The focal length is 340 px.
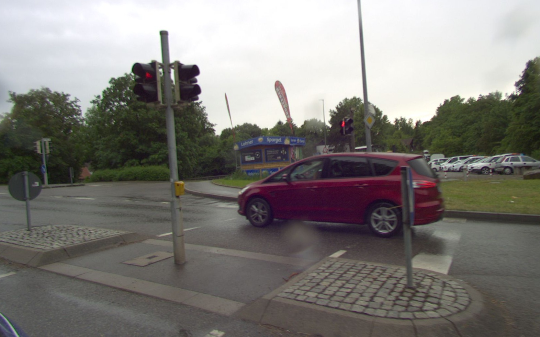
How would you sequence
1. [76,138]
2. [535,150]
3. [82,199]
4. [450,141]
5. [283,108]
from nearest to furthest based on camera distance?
[82,199]
[283,108]
[535,150]
[76,138]
[450,141]

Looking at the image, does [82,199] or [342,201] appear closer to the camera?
[342,201]

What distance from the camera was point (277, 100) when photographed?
2135cm

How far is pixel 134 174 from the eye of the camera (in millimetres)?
36832

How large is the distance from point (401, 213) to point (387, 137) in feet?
18.6

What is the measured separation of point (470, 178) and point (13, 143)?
144 feet

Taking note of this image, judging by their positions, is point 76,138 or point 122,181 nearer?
point 122,181

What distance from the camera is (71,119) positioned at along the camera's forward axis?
51.7 meters

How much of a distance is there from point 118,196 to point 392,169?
49.6 feet

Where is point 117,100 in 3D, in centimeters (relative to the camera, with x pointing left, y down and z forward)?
(1759, -769, 4056)

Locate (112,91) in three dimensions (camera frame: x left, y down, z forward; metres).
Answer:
(18.05, -8.66, 40.45)

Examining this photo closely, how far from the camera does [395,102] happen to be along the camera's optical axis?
36.0ft

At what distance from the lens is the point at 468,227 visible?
5658 mm

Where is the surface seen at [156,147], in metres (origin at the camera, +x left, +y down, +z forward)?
(12.81, -2.40, 39.71)

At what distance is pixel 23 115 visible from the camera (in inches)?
1565

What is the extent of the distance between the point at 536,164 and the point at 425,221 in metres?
25.6

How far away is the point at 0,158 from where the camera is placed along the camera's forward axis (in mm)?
37426

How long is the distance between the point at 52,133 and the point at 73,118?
8.65m

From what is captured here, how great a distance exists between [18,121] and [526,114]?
170ft

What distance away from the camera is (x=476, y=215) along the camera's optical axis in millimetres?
5624

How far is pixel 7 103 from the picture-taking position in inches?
1596

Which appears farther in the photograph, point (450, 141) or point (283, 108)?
point (450, 141)

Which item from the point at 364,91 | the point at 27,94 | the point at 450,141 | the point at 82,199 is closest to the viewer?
the point at 364,91
